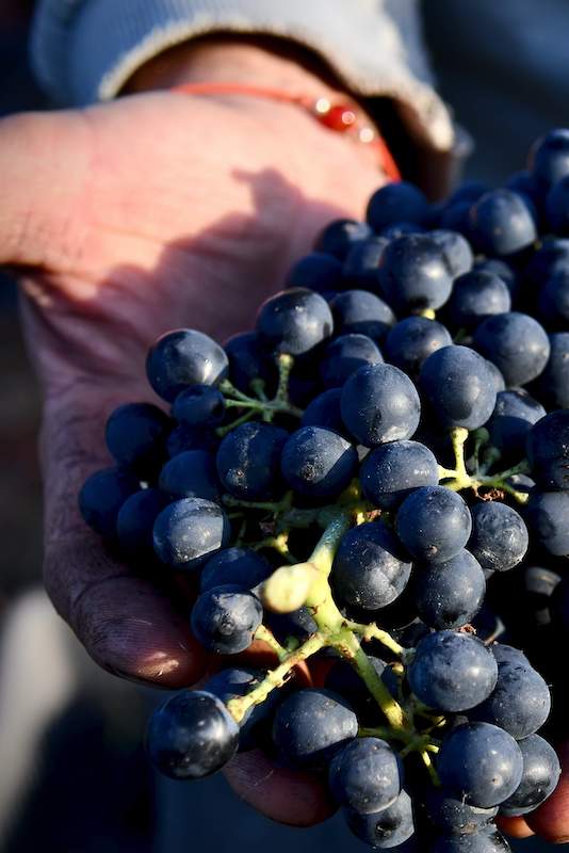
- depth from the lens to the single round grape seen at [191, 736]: 20 centimetres
